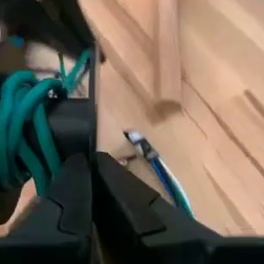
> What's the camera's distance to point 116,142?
14in.
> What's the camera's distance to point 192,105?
15in.
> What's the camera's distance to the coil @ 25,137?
4in.
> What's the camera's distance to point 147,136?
14in.
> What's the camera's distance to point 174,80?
14in.
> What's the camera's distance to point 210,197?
13in.
